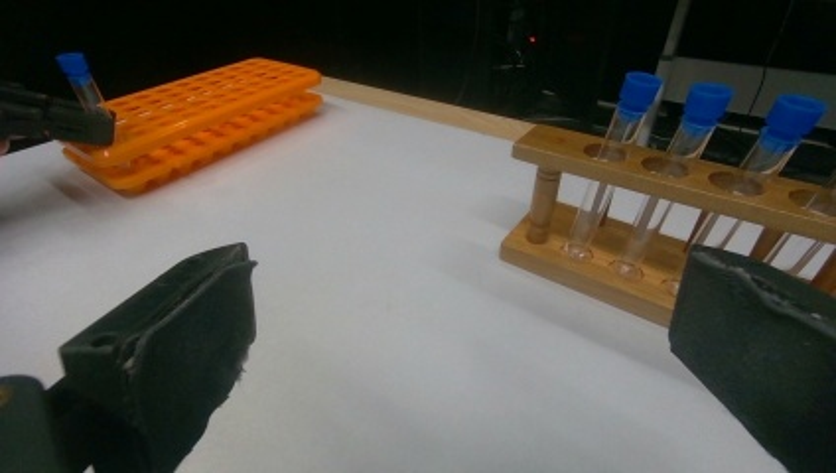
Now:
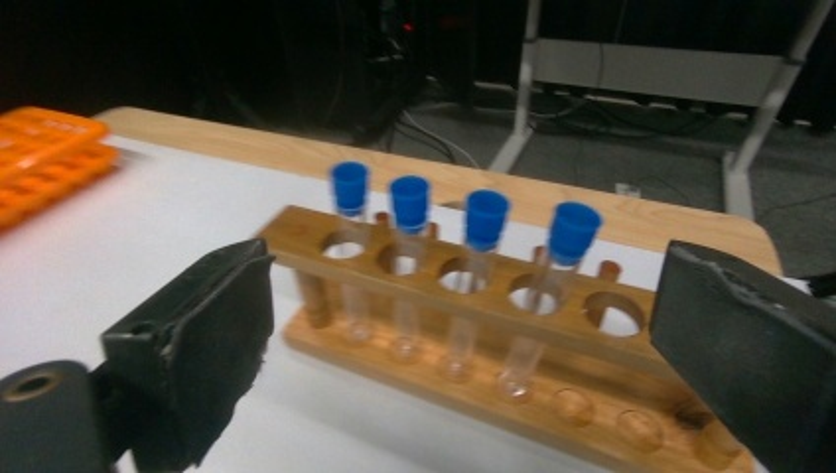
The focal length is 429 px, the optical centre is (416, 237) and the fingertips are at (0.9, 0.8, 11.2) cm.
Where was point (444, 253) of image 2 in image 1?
[707, 168]
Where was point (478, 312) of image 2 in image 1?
[760, 209]
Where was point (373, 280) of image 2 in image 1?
[645, 179]
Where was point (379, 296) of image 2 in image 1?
[610, 223]
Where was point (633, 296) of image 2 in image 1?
out of view
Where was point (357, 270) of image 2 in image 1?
[628, 170]
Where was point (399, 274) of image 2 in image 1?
[671, 177]
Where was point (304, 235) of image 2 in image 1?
[564, 143]
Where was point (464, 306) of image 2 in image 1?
[745, 204]
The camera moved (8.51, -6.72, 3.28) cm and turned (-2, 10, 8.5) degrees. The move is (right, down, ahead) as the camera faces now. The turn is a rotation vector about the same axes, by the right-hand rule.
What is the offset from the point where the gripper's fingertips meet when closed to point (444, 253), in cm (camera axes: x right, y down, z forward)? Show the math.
In image 1: (707, 168)
Lens distortion: small
Without the rotation = (707, 168) rotated by (2, -10, -8.5) degrees = (597, 126)
Shift in x = 597 - 444 = 153 px
Pixels from centre = 597 - 416 = 181 px
Depth = (focal length * move right - pixels from centre * move ahead) / shift = (429 * 8.51 - 181 * 3.28) / 153 = (3650.79 - 593.68) / 153 = 3057.11 / 153 = 20.0 cm
Right of the camera = (x - centre x) * depth / focal length = (444 - 416) * 20.0 / 429 = 1.3 cm
Down from the camera = (y - centre y) * depth / focal length = (253 - 237) * 20.0 / 429 = 0.7 cm
Offset = (right, down, depth) - fingertips = (1.3, 0.7, 20.0) - (0.9, 0.8, 11.2) = (0.4, -0.1, 8.8) cm
Between the fingers? no
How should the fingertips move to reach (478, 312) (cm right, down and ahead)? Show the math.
In image 1: (760, 209)
Lens distortion: small
Without the rotation = (760, 209) rotated by (2, -10, -8.5) degrees = (645, 158)
Shift in x = 645 - 478 = 167 px
Pixels from centre = 645 - 416 = 229 px
Depth = (focal length * move right - pixels from centre * move ahead) / shift = (429 * 8.51 - 229 * 3.28) / 167 = (3650.79 - 751.12) / 167 = 2899.67 / 167 = 17.4 cm
Right of the camera = (x - centre x) * depth / focal length = (478 - 416) * 17.4 / 429 = 2.5 cm
Down from the camera = (y - centre y) * depth / focal length = (312 - 237) * 17.4 / 429 = 3.0 cm
Offset = (right, down, depth) - fingertips = (2.5, 3.0, 17.4) - (0.9, 0.8, 11.2) = (1.6, 2.2, 6.2) cm
Between the fingers? no
